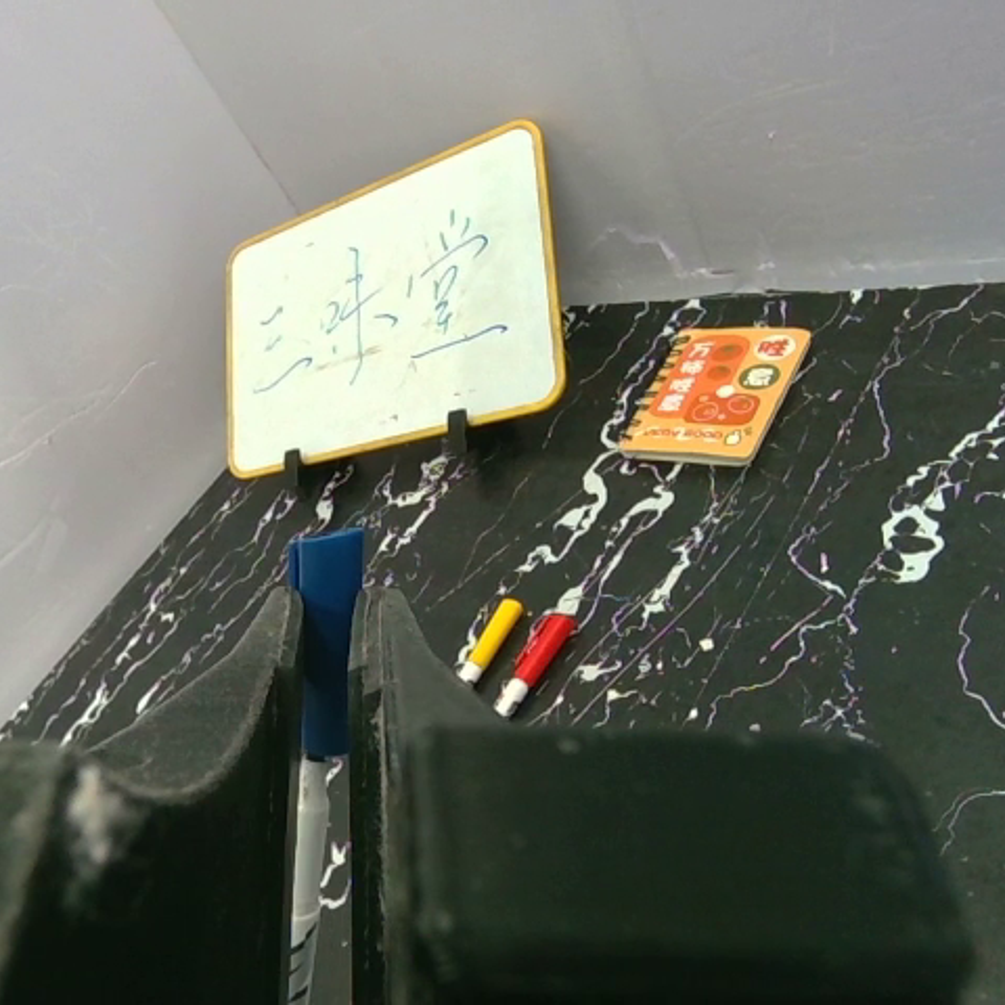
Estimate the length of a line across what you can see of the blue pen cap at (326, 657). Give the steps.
Real size ≈ 4.2 cm
Edges: (326, 534), (326, 756)
Size in pixels = 756 − 534 = 222 px
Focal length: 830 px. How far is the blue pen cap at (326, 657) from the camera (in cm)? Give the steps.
Distance from the camera = focal length × real size / size in pixels = 830 × 4.2 / 222 = 15.7 cm
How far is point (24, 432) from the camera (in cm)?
68.2
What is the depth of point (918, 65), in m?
0.405
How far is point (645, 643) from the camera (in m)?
0.396
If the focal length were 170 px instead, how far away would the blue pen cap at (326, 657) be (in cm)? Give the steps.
Distance from the camera = focal length × real size / size in pixels = 170 × 4.2 / 222 = 3.2 cm
